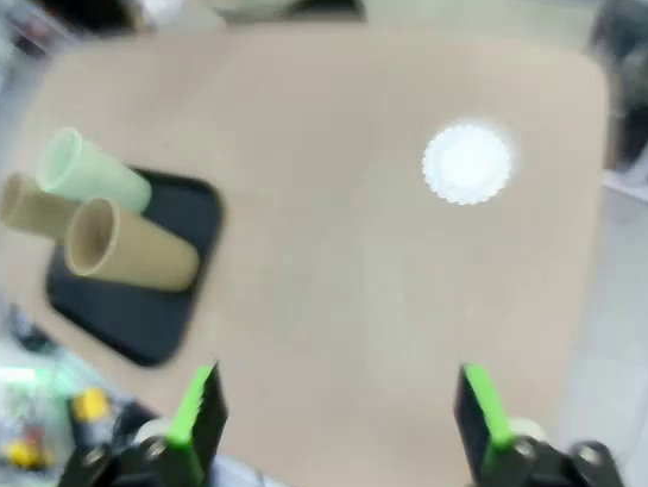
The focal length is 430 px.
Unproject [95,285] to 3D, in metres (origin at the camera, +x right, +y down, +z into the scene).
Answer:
(-0.351, 0.061, 0.595)

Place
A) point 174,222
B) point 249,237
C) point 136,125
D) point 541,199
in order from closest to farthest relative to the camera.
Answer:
point 541,199
point 249,237
point 174,222
point 136,125

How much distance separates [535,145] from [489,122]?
61mm

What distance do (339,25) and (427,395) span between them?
50.7cm

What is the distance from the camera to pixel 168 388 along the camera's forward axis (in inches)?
19.90

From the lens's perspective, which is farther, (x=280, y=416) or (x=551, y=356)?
(x=280, y=416)

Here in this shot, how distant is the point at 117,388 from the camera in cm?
71.2

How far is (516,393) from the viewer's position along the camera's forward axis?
0.38 m

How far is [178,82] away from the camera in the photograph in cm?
66.0

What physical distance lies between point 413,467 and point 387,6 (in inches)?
72.63

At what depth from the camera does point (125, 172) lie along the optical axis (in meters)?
0.55

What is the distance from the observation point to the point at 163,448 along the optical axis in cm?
9.4

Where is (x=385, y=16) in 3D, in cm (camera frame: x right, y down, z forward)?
(26.4, -99.3, 168.8)

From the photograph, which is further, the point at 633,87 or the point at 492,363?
the point at 633,87

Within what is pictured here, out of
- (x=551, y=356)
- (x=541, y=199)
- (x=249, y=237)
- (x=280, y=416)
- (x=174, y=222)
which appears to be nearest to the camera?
(x=551, y=356)

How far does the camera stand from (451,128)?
1.545 feet

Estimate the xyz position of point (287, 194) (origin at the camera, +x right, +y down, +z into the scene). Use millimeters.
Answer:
(-45, -59, 521)

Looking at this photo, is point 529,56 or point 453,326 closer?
point 453,326

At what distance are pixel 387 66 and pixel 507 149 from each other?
194 mm

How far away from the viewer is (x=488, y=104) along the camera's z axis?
1.520 ft

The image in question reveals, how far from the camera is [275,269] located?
49.9cm

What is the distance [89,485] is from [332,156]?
0.47 m

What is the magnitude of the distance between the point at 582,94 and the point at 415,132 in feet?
0.69
